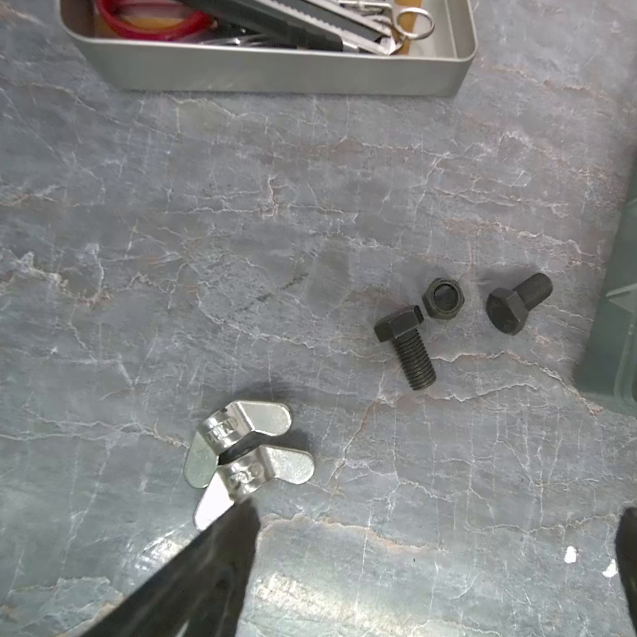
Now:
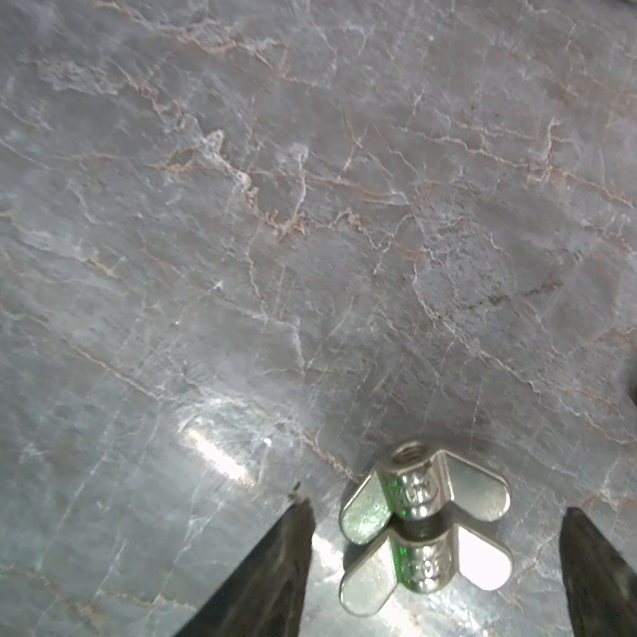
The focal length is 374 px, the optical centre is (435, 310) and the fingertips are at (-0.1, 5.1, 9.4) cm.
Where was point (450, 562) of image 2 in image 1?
[262, 470]
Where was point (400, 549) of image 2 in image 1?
[223, 472]
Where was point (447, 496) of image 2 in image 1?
[248, 428]
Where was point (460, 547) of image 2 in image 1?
[271, 461]
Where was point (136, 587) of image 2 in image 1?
[39, 578]
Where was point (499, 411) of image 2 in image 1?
[287, 368]
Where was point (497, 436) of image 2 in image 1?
[290, 385]
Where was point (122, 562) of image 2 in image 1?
[24, 563]
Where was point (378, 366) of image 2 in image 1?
[188, 367]
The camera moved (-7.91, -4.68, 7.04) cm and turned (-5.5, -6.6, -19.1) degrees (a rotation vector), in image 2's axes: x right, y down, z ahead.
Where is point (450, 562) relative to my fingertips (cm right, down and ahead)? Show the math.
Match in image 1: (262, 470)
Lens distortion: small
Without the rotation = (262, 470) rotated by (5.5, 6.6, 19.1) degrees = (282, 370)
Disparity in y = 370 - 562 = -192 px
Pixels from centre = 370 - 310 = 60 px
Depth = (focal length * move down - pixels from centre * move ahead) / disparity = (374 * (-4.68) - 60 * 7.04) / (-192) = (-1750.32 - 422.4) / (-192) = -2172.72 / (-192) = 11.3 cm
Right of the camera: about 0.4 cm
Down from the camera: about 7.1 cm
From the fingertips = (right, down, depth) - fingertips = (0.4, 7.1, 11.3) - (-0.1, 5.1, 9.4) = (0.5, 2.0, 1.9) cm
Between the fingers? no
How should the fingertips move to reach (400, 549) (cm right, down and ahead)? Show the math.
Match in image 1: (223, 472)
Lens distortion: small
Without the rotation = (223, 472) rotated by (5.5, 6.6, 19.1) degrees = (249, 360)
Disparity in y = 360 - 549 = -189 px
Pixels from centre = 360 - 310 = 50 px
Depth = (focal length * move down - pixels from centre * move ahead) / disparity = (374 * (-4.68) - 50 * 7.04) / (-189) = (-1750.32 - 352) / (-189) = -2102.32 / (-189) = 11.1 cm
Right of the camera: about -1.0 cm
Down from the camera: about 6.7 cm
From the fingertips = (right, down, depth) - fingertips = (-1.0, 6.7, 11.1) - (-0.1, 5.1, 9.4) = (-0.9, 1.6, 1.7) cm
Between the fingers? no
